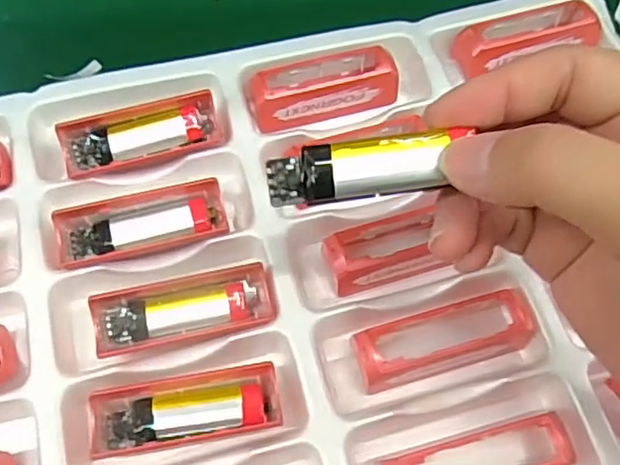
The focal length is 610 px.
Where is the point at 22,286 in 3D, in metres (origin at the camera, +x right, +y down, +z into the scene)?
(-0.131, 0.025, 0.275)

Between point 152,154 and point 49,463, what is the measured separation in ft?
0.50

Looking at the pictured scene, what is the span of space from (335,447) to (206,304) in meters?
0.09

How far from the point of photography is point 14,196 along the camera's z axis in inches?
11.59

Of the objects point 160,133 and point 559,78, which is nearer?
point 559,78

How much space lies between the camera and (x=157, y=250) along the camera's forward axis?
28.9 centimetres

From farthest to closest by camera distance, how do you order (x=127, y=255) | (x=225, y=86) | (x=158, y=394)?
(x=225, y=86), (x=127, y=255), (x=158, y=394)

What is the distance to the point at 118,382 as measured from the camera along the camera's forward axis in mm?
260

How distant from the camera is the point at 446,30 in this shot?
34.5 cm

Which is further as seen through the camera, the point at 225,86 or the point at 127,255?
the point at 225,86

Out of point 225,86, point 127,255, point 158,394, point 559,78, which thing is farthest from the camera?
point 225,86

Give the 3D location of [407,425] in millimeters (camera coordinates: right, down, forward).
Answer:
(44, 88, 279)

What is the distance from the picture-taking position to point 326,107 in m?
0.33

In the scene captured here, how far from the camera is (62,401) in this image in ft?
0.84

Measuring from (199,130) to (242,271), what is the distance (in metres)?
0.08

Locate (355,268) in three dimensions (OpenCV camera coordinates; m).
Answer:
(0.021, 0.017, 0.285)

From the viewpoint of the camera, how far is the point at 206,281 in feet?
0.93

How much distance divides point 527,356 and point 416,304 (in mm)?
57

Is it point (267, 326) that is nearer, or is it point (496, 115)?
point (496, 115)

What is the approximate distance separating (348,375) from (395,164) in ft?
0.44

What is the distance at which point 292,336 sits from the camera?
0.27 metres

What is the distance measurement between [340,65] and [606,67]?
0.578 ft

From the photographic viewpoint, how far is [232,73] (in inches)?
12.97
